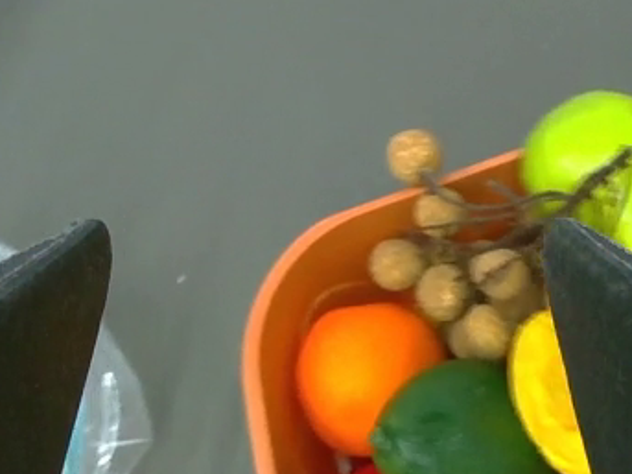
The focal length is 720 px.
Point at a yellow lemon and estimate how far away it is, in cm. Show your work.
Location: (538, 386)
Edge pixels: (524, 325), (560, 472)
Size in the image = sqrt((560 - 524)**2 + (472 - 325)**2) = 151 px
Physical size ~ 5.2 cm
Depth = focal length * physical size / size in the image = 720 * 5.2 / 151 = 24.8 cm
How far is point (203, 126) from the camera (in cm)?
63.9
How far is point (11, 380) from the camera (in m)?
0.103
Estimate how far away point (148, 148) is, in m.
0.639
